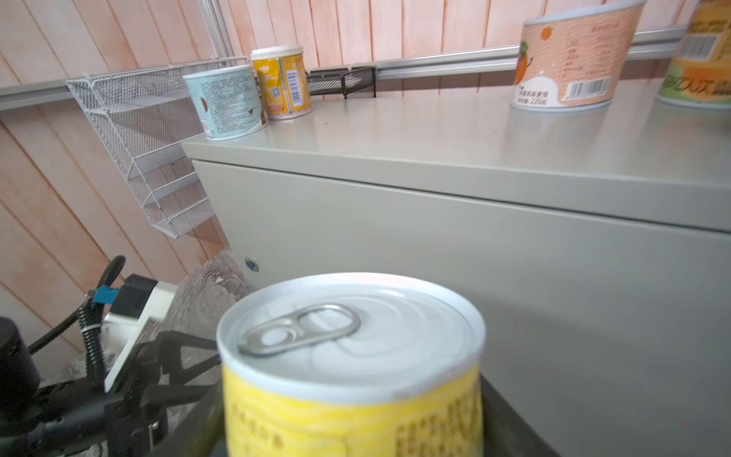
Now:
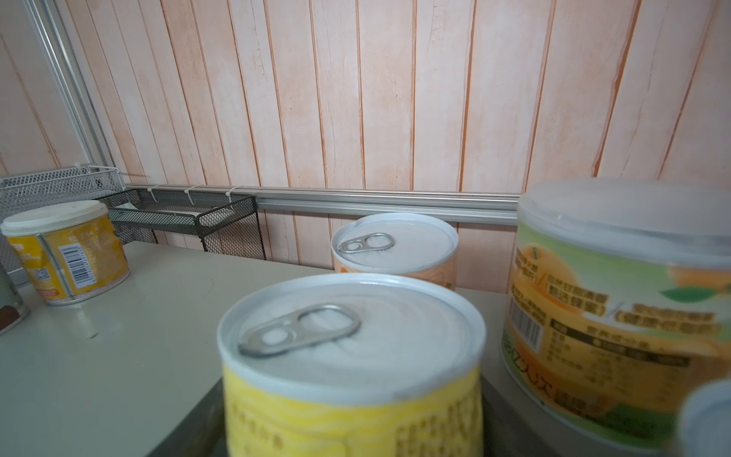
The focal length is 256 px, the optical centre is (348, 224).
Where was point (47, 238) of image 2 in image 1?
[282, 62]
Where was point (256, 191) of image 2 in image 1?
[373, 64]
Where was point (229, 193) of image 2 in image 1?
[350, 68]
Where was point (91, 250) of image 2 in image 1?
[301, 78]
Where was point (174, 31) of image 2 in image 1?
out of view
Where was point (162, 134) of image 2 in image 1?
[281, 21]
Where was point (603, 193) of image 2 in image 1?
out of view
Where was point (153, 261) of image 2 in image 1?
[322, 104]
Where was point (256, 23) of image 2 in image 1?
out of view
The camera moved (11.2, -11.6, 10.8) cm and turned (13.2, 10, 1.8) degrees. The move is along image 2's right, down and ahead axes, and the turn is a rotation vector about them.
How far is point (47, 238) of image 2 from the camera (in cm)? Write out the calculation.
Same point in image 1: (282, 62)
Lens distortion: small, but non-square pixels can throw off triangulation
Estimated depth: about 21.2 cm
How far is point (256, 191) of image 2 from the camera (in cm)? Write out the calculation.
Same point in image 1: (373, 64)
Lens distortion: small, but non-square pixels can throw off triangulation
Estimated depth: about 43.3 cm
